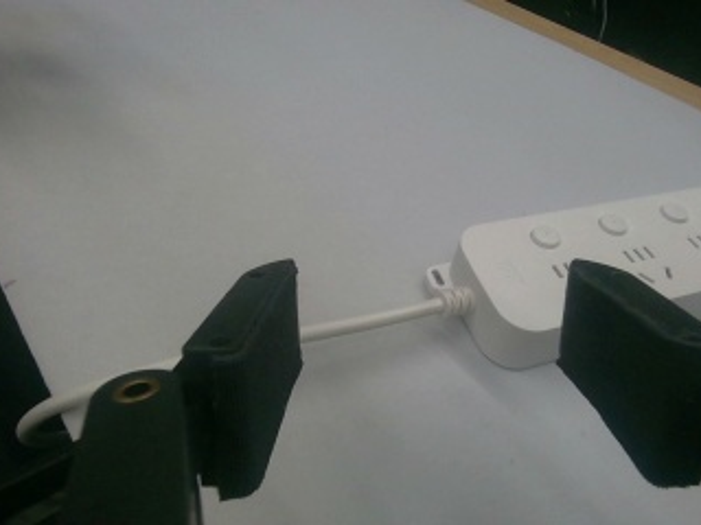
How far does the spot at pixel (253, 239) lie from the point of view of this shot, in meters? Close to 0.265 meters.
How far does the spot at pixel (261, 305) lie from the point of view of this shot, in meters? Close to 0.082 meters.
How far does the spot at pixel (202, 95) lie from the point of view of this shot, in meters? Close to 0.366 meters.
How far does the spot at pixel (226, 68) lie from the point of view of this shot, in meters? Close to 0.396 meters.
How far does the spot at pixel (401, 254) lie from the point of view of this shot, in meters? Close to 0.263 meters.
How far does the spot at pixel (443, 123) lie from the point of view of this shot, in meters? Close to 0.359 meters.
